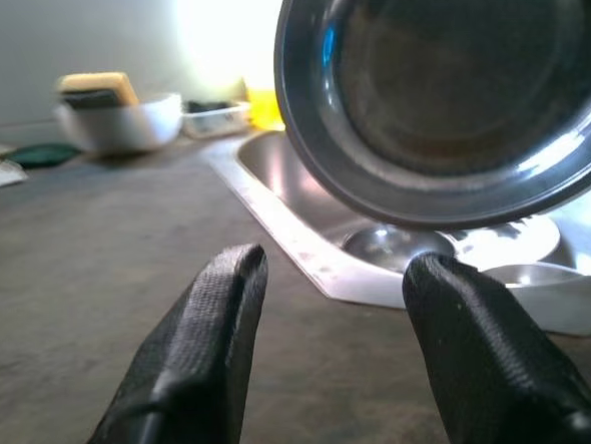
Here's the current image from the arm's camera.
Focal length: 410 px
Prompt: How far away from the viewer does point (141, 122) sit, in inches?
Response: Close to 18.5 in.

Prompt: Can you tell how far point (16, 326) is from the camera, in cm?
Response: Roughly 19.7 cm from the viewpoint.

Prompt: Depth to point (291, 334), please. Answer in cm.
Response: Approximately 17.5 cm.

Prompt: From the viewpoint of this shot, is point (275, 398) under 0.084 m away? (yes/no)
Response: No.

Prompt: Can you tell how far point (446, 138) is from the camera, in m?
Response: That's 0.224 m.

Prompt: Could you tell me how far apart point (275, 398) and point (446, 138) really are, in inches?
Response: Just about 6.4 in.

